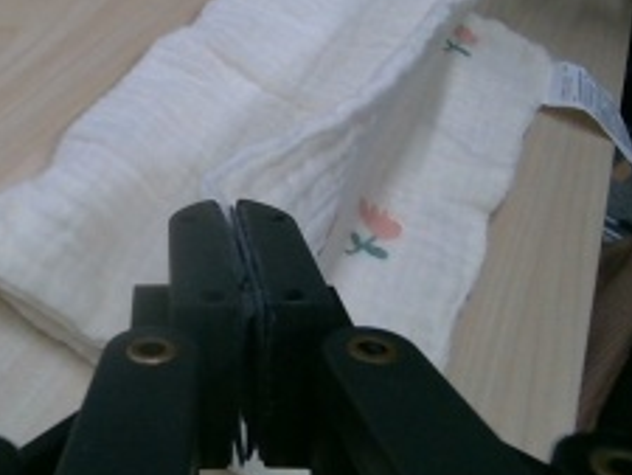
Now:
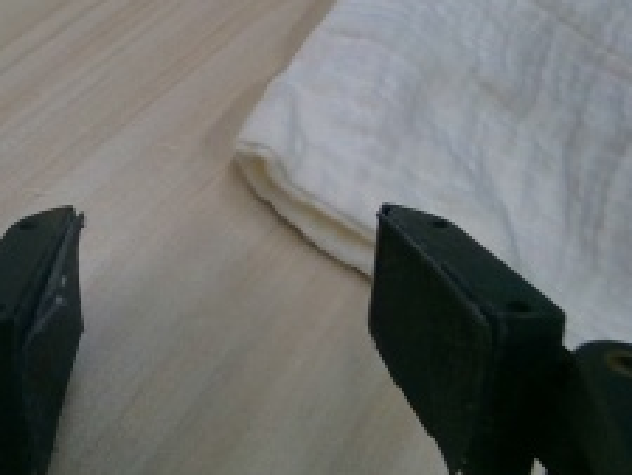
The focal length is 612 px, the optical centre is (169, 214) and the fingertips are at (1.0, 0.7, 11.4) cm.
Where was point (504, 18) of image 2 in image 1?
[243, 112]
